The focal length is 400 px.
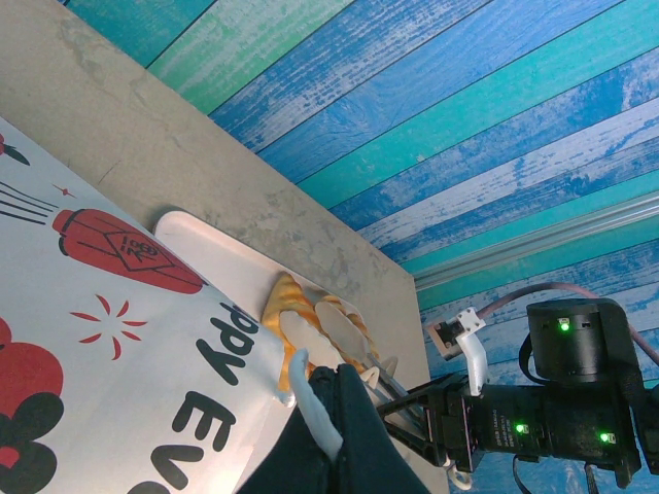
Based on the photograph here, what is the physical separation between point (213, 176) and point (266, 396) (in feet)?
1.321

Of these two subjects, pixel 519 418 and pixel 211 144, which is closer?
pixel 519 418

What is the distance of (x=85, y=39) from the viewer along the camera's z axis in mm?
408

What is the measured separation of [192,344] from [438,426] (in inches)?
10.92

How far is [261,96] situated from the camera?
0.537m

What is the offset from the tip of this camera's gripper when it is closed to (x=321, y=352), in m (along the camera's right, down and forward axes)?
(-0.011, 0.075, 0.320)

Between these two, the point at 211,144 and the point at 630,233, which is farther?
the point at 630,233

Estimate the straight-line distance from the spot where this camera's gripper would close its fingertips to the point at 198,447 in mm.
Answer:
55

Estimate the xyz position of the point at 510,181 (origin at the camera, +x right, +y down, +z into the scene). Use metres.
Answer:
(0.324, -0.120, 0.726)

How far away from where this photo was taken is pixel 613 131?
0.633 meters

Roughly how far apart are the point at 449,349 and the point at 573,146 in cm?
48.5

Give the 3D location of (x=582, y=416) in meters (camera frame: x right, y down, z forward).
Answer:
(0.193, 0.130, 0.305)

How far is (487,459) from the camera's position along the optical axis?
0.768m

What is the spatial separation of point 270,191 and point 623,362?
1.501 feet

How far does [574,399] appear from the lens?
0.314 metres

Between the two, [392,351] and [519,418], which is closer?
[519,418]

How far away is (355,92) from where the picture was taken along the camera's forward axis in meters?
0.544

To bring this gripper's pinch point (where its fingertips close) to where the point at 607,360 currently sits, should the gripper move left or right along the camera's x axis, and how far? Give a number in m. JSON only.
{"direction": "right", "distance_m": 0.207}

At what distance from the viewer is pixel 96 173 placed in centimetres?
36.6

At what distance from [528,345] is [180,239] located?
347mm

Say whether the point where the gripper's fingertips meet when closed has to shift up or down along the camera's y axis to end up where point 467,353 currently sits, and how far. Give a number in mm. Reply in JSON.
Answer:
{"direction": "down", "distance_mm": 62}

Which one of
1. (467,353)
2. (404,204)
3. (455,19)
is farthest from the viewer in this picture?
(404,204)

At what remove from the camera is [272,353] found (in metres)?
0.157

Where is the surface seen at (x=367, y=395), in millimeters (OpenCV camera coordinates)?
(7, 28, 77)

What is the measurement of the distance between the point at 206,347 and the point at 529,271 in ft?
2.847

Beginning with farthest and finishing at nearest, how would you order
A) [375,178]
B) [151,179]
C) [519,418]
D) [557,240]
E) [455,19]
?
[557,240] > [375,178] > [455,19] > [151,179] > [519,418]

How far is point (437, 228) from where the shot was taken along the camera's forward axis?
2.760 feet
